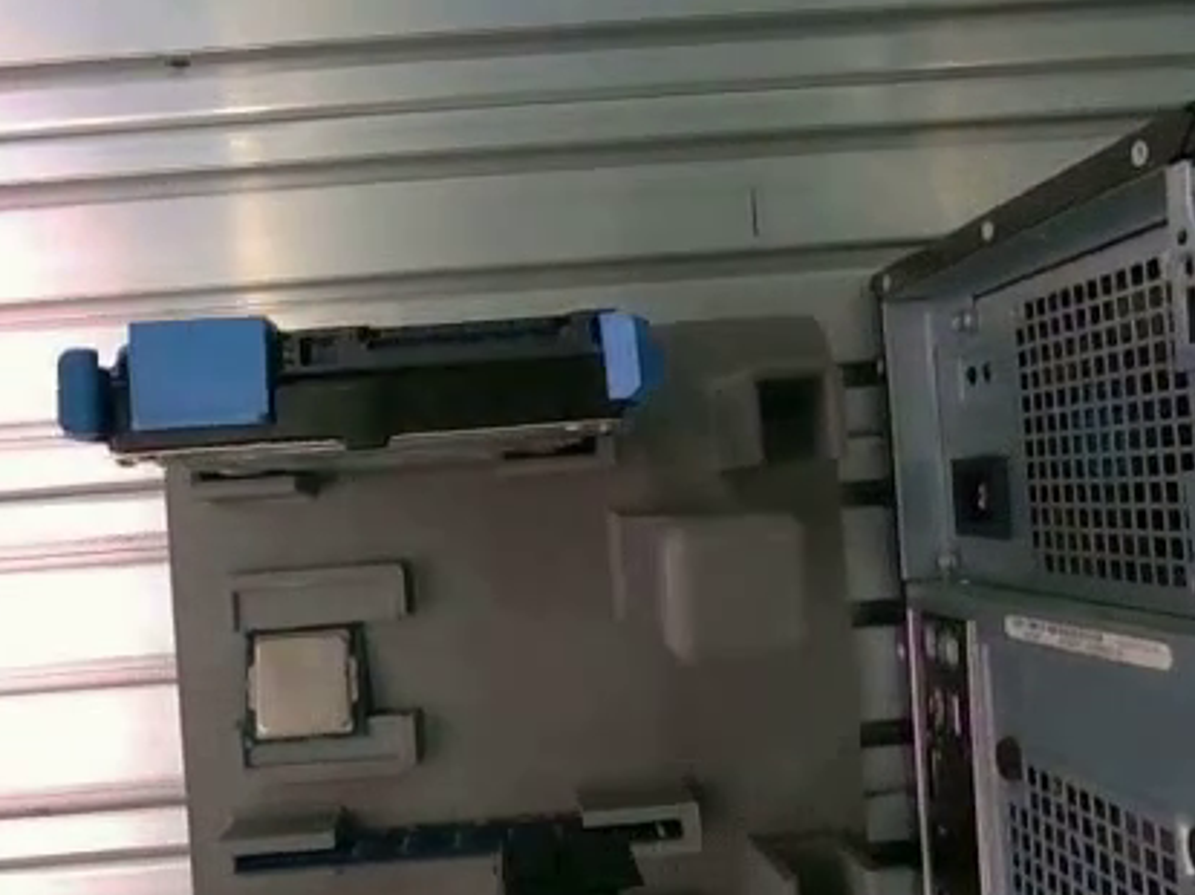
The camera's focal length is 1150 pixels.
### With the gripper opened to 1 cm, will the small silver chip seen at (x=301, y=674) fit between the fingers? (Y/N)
N

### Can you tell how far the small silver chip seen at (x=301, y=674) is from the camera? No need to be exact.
Somewhere near 0.36 m.

